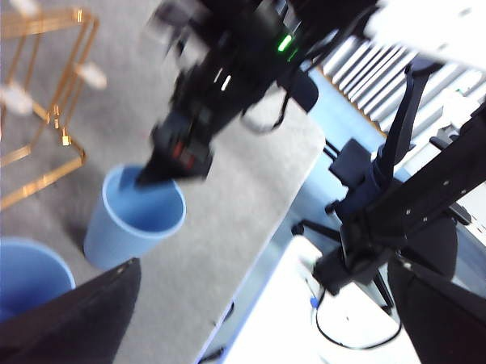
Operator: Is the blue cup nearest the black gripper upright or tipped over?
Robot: It is standing upright.
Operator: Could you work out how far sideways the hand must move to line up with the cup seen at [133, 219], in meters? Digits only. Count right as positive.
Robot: -0.149
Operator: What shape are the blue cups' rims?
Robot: The rims are round.
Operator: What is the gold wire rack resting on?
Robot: The gold wire rack is on the grey tabletop.
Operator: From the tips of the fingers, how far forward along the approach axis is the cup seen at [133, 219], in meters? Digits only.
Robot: 0.266
